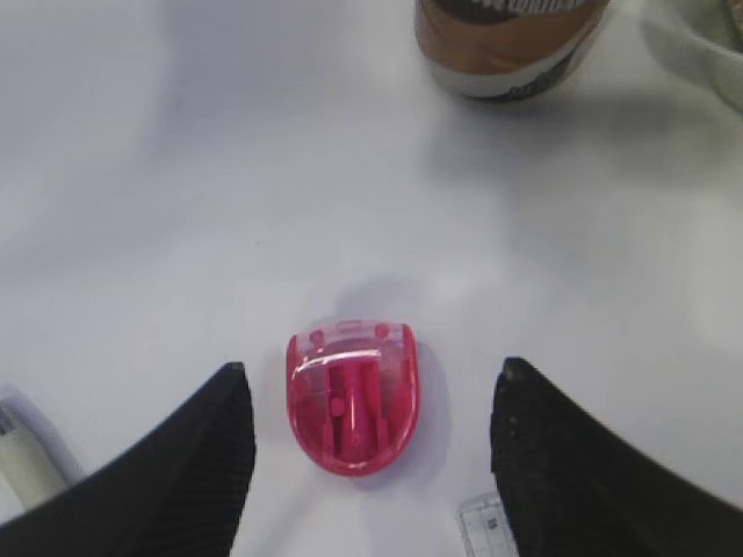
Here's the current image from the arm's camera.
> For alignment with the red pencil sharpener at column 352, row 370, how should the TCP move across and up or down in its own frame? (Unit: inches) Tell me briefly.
You'd move 0.2 inches left and 0.8 inches down.
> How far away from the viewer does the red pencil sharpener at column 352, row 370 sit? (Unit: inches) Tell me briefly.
Looks like 6.2 inches.
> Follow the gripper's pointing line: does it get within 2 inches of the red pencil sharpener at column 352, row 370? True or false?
true
